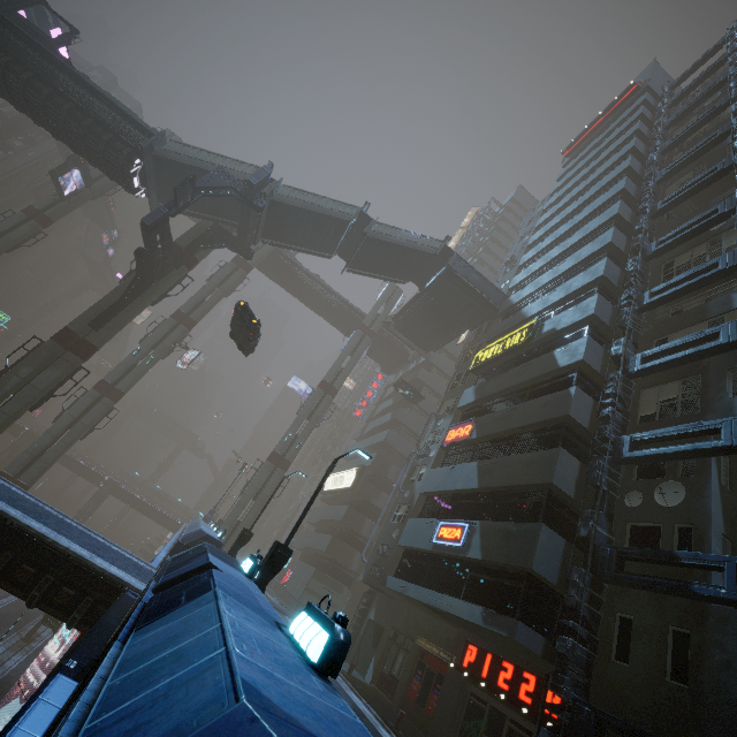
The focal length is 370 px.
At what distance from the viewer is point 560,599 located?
39.7ft

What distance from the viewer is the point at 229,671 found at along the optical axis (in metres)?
2.33

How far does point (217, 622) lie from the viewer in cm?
338

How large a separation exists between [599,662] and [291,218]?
91.8 ft

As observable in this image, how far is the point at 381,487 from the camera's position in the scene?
3778 cm

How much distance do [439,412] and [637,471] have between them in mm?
16369

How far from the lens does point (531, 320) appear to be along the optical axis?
909 inches

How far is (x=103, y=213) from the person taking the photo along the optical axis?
185 ft

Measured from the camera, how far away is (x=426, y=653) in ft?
56.6

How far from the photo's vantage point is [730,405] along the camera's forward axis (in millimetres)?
12578

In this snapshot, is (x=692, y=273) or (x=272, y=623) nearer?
(x=272, y=623)

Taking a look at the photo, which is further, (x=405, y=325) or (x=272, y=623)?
(x=405, y=325)

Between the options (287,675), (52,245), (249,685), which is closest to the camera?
(249,685)

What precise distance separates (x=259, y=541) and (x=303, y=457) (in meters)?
17.8

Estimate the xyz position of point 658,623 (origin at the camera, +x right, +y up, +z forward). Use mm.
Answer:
(8258, -7273, 10508)

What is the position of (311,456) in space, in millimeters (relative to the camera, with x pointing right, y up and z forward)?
(-12288, -18991, 79438)

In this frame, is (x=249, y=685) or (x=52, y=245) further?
(x=52, y=245)

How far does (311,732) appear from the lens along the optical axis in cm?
207

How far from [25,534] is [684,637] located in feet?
62.7

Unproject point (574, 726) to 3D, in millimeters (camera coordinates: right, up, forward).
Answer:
(5007, -8710, 8977)

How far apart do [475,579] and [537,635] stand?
3.02 meters

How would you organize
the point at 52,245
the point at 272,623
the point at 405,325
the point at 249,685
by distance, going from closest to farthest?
the point at 249,685 < the point at 272,623 < the point at 405,325 < the point at 52,245

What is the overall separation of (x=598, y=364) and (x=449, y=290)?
16614mm
